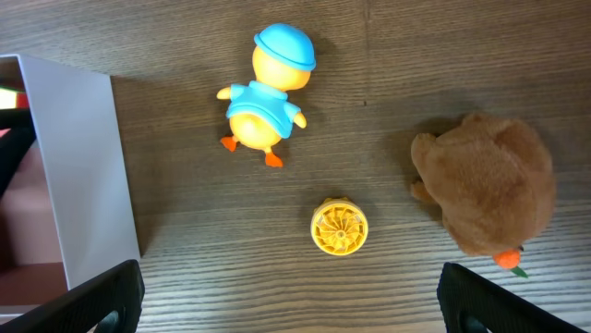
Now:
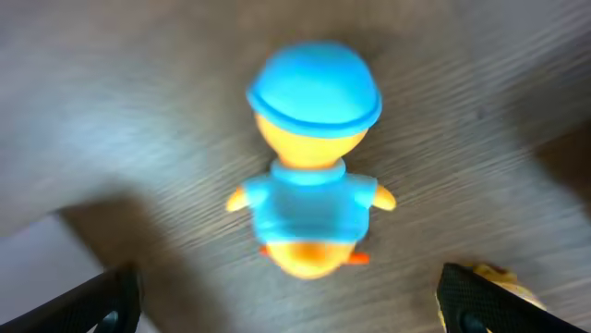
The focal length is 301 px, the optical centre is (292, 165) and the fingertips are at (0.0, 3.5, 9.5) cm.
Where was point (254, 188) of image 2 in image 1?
[236, 87]
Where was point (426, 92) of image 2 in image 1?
[341, 81]
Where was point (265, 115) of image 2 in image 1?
[260, 46]
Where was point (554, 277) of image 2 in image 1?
[384, 219]
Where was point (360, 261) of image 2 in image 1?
[276, 164]
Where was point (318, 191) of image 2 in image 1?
[269, 99]
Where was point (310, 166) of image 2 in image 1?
[270, 83]
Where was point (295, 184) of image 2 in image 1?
[259, 91]
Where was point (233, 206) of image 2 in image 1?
[221, 96]
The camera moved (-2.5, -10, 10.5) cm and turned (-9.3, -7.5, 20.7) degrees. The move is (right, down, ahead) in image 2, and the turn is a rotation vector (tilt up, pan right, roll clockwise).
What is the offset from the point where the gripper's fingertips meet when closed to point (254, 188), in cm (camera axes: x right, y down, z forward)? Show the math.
Same point in image 1: (236, 87)
Lens distortion: small
With the camera's turn undone = (236, 87) rotated by (9.3, 7.5, -20.7) degrees = (240, 55)
Parallax in y = 55 − 188 = -133 px
Pixels from centre = 55 − 165 = -110 px
Depth = (focal length × move down − pixels from centre × move ahead) / parallax = (301 × (-10) − (-110) × 10.5) / (-133) = (-3010 − (-1155)) / (-133) = -1855 / (-133) = 13.9 cm
Right of the camera = (x − centre x) × depth / focal length = (254 − 292) × 13.9 / 301 = -1.8 cm
Down from the camera = (y − centre y) × depth / focal length = (188 − 165) × 13.9 / 301 = 1.1 cm
From the fingertips = (right, down, depth) − fingertips = (-1.8, 1.1, 13.9) − (0.0, 3.5, 9.5) = (-1.8, -2.4, 4.4) cm
Is that point where the fingertips would close? no
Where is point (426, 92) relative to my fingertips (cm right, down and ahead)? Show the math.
Same point in image 1: (341, 81)
Lens distortion: small
With the camera's turn undone = (341, 81) rotated by (9.3, 7.5, -20.7) degrees = (341, 3)
Parallax in y = 3 − 92 = -89 px
Pixels from centre = 3 − 165 = -162 px
Depth = (focal length × move down − pixels from centre × move ahead) / parallax = (301 × (-10) − (-162) × 10.5) / (-89) = (-3010 − (-1701)) / (-89) = -1309 / (-89) = 14.7 cm
Right of the camera = (x − centre x) × depth / focal length = (426 − 292) × 14.7 / 301 = 6.5 cm
Down from the camera = (y − centre y) × depth / focal length = (92 − 165) × 14.7 / 301 = -3.6 cm
From the fingertips = (right, down, depth) − fingertips = (6.5, -3.6, 14.7) − (0.0, 3.5, 9.5) = (6.5, -7.1, 5.2) cm
Is that point where the fingertips would close? no
